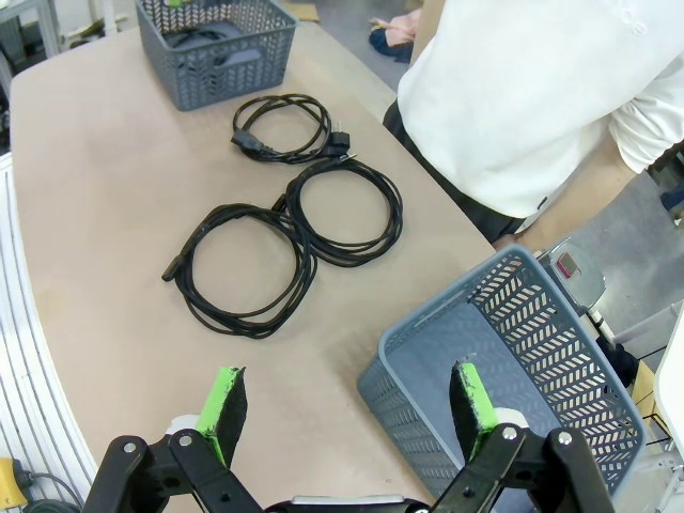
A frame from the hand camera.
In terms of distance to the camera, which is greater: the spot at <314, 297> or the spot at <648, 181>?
The spot at <648, 181>

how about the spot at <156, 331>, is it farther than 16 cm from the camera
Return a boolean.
True

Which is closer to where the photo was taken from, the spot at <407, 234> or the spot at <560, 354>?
The spot at <560, 354>

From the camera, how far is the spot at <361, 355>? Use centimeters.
43.7 cm

